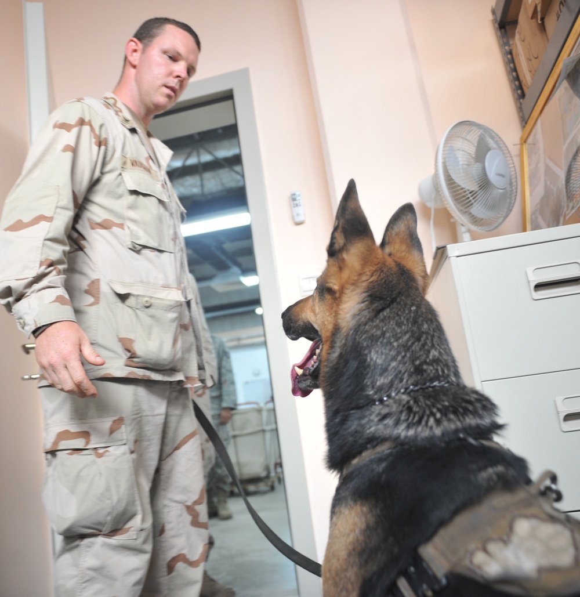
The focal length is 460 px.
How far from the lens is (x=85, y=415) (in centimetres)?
107

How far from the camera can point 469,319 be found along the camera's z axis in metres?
1.36

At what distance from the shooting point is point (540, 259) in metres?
1.35

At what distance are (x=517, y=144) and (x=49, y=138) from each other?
80.3 inches

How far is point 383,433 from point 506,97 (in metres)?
2.14

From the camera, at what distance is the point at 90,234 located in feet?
3.98

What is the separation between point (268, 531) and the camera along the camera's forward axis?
1.26 m

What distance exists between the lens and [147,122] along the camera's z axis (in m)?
1.62

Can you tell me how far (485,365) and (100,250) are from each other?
111cm

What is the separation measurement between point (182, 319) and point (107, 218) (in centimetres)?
35

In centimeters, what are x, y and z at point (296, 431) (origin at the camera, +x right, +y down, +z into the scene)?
(3, 64, 221)

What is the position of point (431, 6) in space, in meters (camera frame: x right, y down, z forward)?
(0.76, -1.58, 2.50)

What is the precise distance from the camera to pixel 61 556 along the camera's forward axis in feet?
3.43

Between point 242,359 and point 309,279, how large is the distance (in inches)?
380

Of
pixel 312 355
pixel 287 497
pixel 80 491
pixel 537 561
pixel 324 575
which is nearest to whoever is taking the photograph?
pixel 537 561

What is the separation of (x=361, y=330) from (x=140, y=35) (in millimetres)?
1305

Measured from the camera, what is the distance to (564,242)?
135 cm

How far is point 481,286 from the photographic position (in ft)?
4.46

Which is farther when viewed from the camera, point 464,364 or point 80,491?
point 464,364

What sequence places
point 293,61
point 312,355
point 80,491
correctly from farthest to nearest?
point 293,61, point 312,355, point 80,491

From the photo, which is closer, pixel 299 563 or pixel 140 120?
pixel 299 563

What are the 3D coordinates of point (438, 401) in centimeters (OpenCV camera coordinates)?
(27, 19, 85)

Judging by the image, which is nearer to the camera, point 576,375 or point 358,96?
point 576,375
